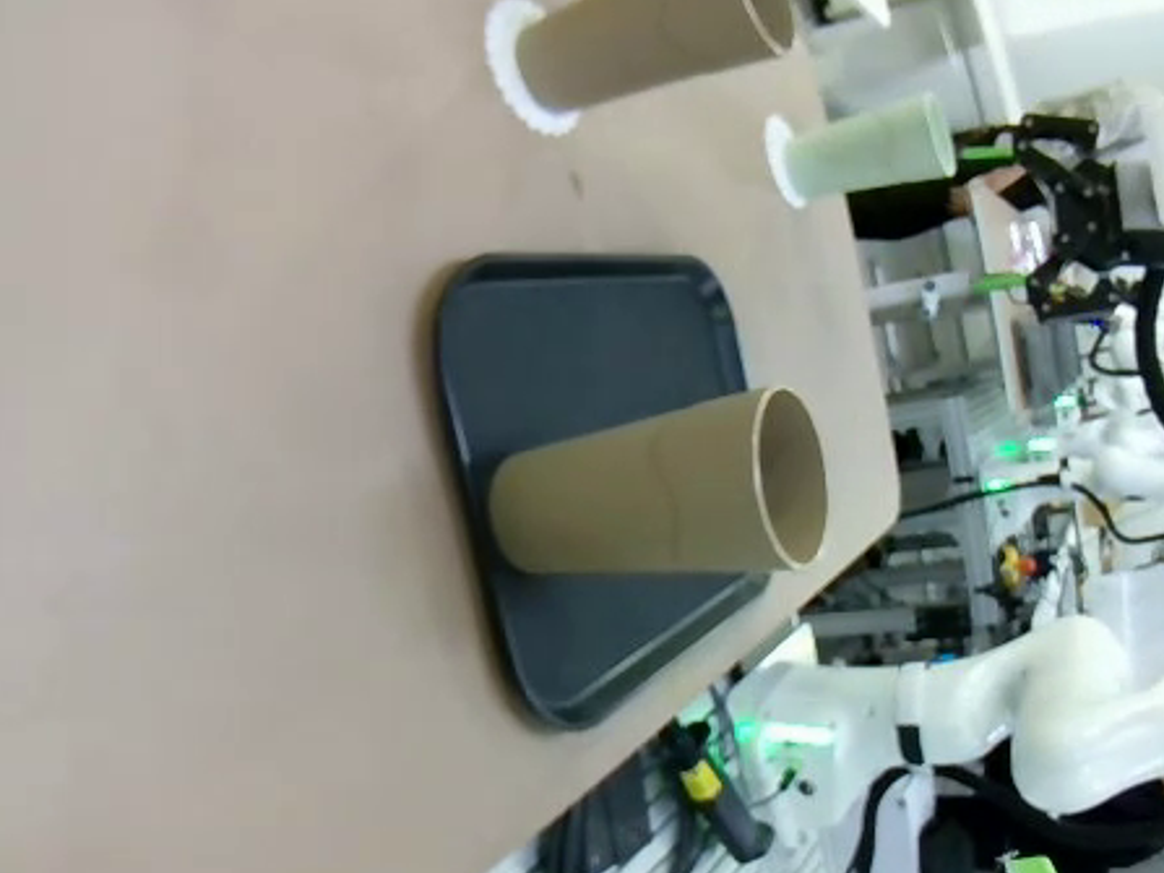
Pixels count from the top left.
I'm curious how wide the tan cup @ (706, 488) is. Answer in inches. approx. 2.8 inches
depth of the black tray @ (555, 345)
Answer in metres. approx. 0.544 metres
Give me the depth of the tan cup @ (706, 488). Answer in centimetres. approx. 40.6 centimetres
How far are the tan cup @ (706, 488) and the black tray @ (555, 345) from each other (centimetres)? approx. 18.8 centimetres
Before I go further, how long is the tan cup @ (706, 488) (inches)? approx. 6.7 inches
